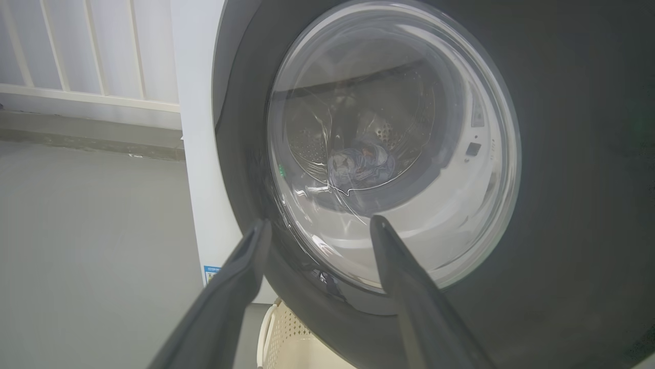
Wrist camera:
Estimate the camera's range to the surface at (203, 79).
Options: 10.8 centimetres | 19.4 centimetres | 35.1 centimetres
35.1 centimetres

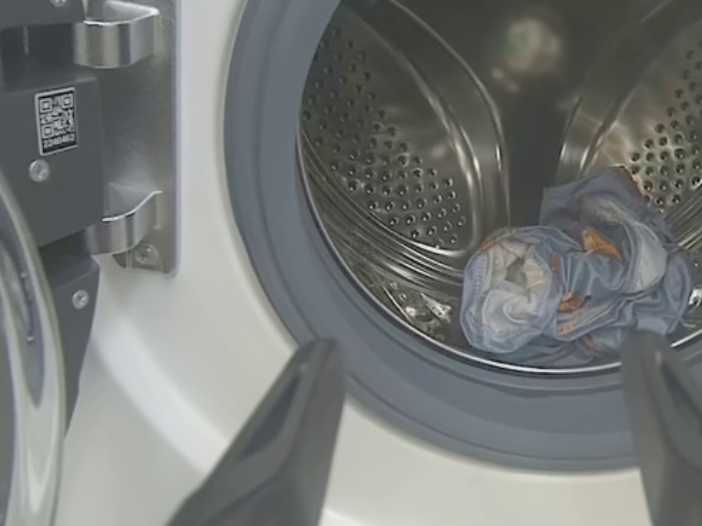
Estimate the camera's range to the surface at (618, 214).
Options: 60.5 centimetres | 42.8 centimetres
42.8 centimetres

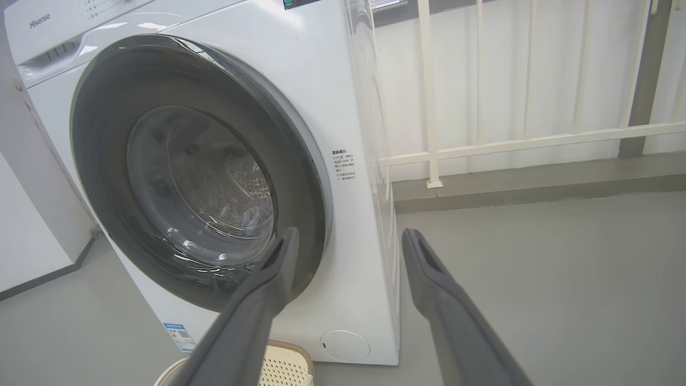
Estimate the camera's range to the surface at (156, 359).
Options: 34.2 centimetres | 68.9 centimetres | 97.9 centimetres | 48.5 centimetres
68.9 centimetres

